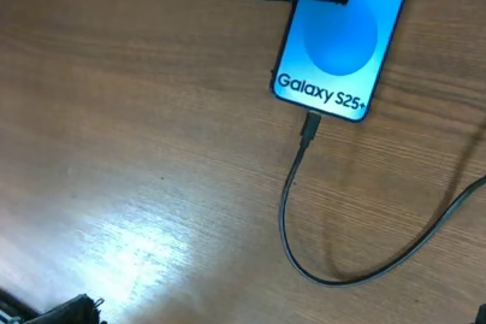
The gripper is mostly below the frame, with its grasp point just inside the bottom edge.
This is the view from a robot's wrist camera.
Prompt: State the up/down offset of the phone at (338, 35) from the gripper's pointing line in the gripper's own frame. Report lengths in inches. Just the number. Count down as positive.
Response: -1.9

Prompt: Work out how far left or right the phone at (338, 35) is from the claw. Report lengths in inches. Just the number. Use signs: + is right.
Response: 1.4

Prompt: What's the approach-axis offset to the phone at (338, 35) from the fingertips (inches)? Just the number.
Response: 9.0

